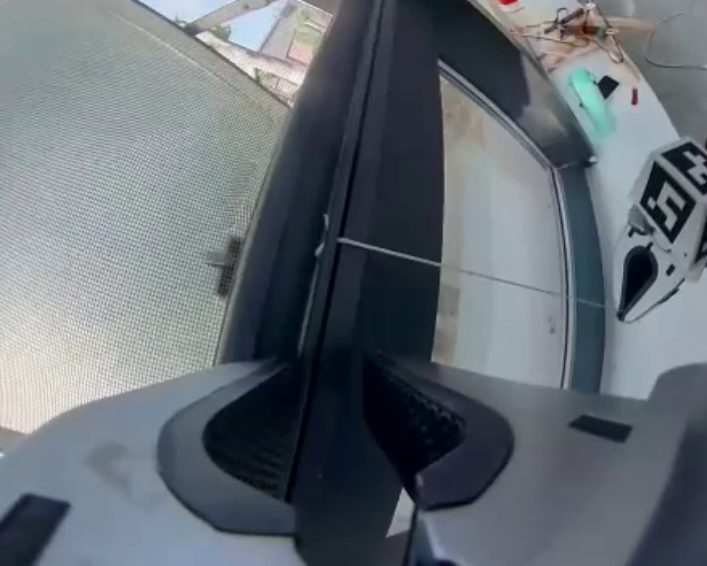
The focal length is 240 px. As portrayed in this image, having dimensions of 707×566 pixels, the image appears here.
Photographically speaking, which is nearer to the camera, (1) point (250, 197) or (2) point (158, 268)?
(2) point (158, 268)

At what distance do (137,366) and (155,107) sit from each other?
0.452 meters

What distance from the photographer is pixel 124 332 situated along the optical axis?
29.0 cm

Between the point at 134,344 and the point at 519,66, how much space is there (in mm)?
798

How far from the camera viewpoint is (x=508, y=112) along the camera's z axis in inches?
14.84

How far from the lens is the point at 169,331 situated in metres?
0.346

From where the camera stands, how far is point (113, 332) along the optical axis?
10.89 inches

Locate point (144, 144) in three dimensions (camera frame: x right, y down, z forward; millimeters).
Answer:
(-350, -219, 275)

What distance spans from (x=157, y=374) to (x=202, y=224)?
0.274m

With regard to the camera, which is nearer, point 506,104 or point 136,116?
point 136,116

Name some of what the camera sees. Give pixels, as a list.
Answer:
- dark bar (355, 149)
- mesh (34, 181)

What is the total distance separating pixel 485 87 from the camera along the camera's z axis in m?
0.327

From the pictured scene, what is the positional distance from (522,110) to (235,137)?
0.600 m

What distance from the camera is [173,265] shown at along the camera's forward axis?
0.344 meters

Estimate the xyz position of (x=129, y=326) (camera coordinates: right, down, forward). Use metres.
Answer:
(-0.345, 0.085, 0.296)

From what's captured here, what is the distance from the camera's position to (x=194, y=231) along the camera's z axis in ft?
1.196

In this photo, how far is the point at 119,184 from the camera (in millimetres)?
259
